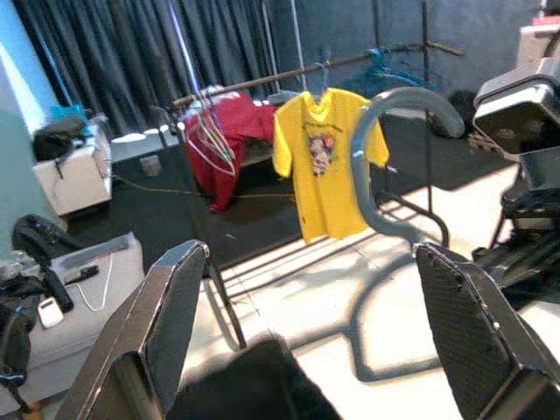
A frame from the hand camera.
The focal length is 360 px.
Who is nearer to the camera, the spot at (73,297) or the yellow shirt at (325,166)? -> The spot at (73,297)
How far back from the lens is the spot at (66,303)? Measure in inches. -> 39.8 in
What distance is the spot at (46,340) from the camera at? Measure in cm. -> 94.0 cm
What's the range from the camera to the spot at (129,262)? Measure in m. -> 1.194 m
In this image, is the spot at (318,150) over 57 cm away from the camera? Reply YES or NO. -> YES
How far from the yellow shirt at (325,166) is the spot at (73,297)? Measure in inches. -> 36.3 in
